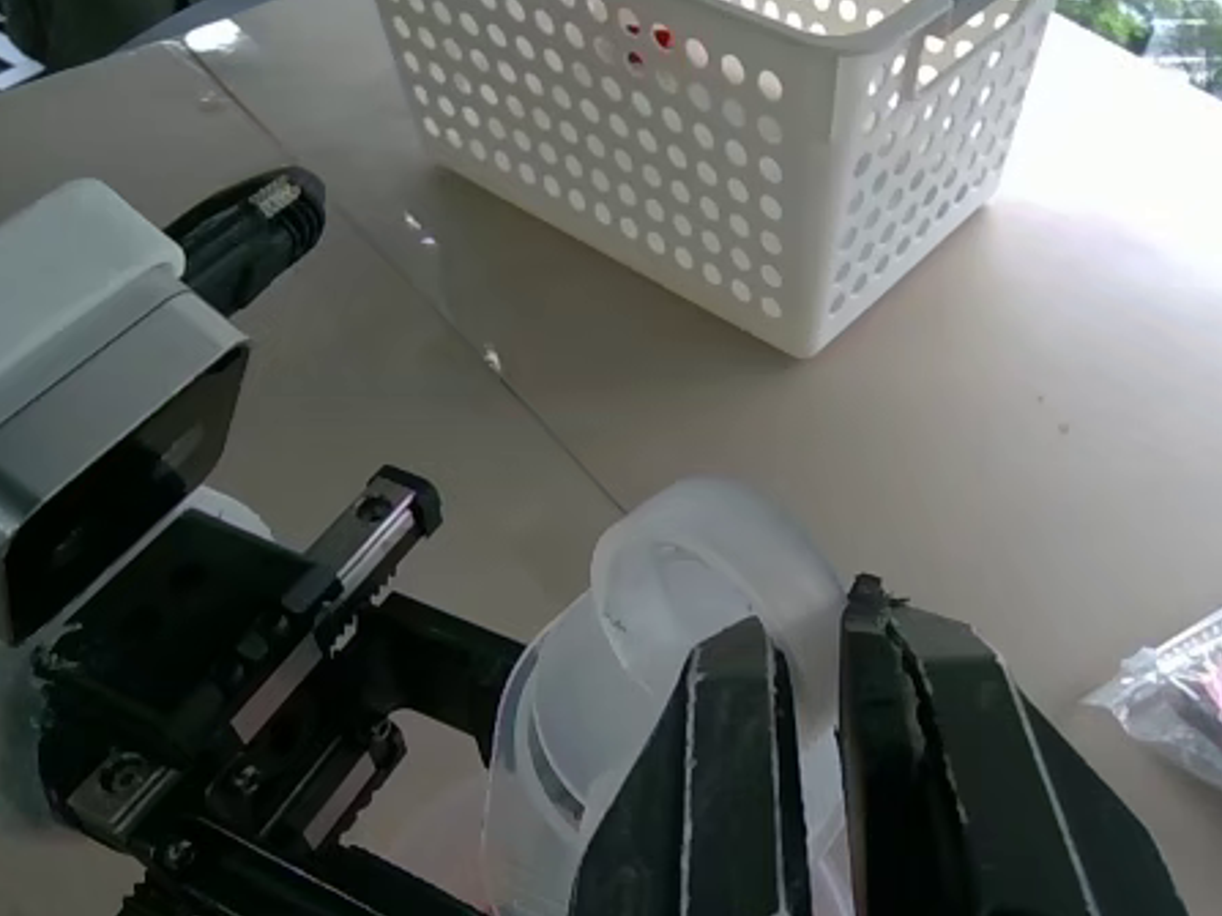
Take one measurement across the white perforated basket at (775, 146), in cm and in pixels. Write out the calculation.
Physical size: about 24.8 cm
Endpoints: (430, 146), (1007, 146)
Apparent size = 1007 - 430 = 577 px
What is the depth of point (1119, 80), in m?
0.522
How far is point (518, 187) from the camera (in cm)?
45.8
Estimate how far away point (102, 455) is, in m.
0.123
